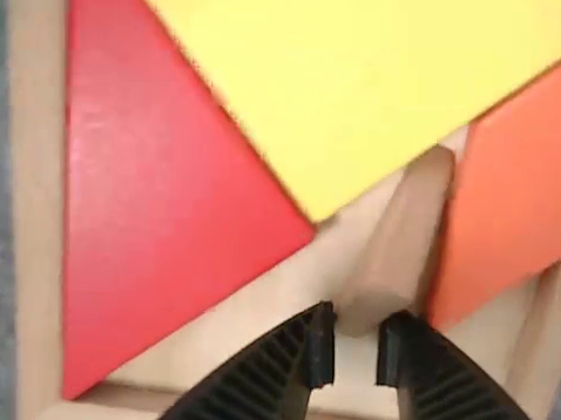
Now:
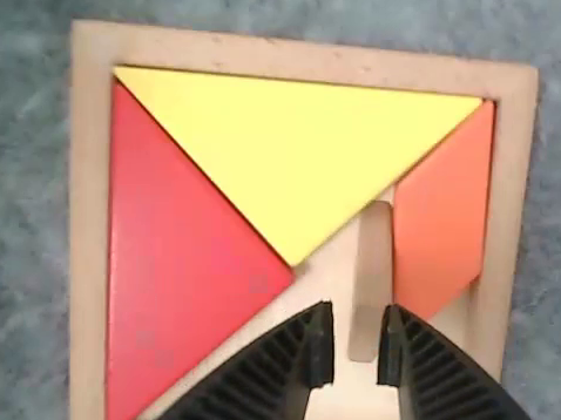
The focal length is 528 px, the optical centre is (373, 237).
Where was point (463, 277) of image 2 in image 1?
[555, 250]
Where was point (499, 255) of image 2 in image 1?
out of view
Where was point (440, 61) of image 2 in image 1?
out of view
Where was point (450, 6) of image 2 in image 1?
out of view
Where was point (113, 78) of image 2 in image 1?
out of view
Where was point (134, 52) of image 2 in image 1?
out of view
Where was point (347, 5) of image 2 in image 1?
out of view
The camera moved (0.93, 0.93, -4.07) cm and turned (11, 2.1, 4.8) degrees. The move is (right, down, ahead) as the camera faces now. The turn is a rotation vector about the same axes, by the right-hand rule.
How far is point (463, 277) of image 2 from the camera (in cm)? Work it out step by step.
Same point in image 1: (555, 250)
Lens distortion: small
With the camera's turn undone = (555, 250) rotated by (-11, -2.1, -4.8) degrees = (542, 337)
Parallax in x = 542 − 463 = 79 px
Pixels from centre = 542 − 373 = 169 px
Depth = (focal length × move right − pixels from centre × move ahead) / parallax = (528 × 0.93 − 169 × (-4.07)) / 79 = (491.04 − (-687.83)) / 79 = 1178.87 / 79 = 14.9 cm
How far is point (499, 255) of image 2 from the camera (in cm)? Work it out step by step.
Same point in image 1: out of view, so can't triangulate
Depth by eye ≈ 15.1 cm
